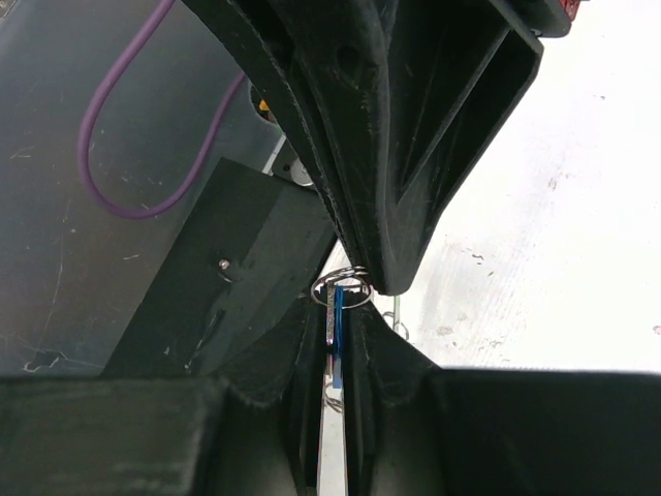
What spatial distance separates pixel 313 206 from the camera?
15.18 inches

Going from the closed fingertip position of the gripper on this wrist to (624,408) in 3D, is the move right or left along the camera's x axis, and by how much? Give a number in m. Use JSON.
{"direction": "right", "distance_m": 0.020}

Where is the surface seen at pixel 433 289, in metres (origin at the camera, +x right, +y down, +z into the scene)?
(0.080, 0.032, 0.346)

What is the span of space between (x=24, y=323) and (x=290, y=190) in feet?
0.92

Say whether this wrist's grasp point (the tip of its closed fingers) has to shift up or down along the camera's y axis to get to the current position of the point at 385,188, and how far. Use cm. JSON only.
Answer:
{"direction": "up", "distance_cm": 3.2}

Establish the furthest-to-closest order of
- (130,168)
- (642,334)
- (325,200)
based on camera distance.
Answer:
1. (130,168)
2. (642,334)
3. (325,200)

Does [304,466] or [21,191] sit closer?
[304,466]

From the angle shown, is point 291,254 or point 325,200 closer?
point 325,200

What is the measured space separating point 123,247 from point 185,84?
0.576 feet

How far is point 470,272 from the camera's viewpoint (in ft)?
1.12

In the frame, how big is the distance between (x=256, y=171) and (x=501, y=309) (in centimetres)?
23.9

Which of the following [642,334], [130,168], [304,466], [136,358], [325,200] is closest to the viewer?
[304,466]

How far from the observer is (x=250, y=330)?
0.37m

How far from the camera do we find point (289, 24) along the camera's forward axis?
84mm

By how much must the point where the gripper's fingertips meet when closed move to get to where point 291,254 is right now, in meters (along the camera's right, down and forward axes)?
(-0.033, -0.012, 0.230)

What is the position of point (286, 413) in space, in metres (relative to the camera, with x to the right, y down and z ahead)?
(-0.006, 0.024, 0.065)

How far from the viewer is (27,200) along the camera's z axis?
464mm

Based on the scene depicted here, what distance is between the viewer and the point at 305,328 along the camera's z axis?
0.350 ft

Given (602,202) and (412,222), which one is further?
(602,202)

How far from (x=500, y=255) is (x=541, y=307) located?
4.8 cm

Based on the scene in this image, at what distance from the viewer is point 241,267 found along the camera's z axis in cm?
38.6

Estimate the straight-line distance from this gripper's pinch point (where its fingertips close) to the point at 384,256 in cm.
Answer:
3.3

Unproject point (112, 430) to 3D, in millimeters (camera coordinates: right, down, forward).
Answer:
(-15, 13, 31)

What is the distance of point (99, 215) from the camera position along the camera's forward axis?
437 millimetres

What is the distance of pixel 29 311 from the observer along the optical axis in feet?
1.39

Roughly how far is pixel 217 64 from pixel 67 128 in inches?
6.95

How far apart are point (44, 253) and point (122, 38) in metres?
0.25
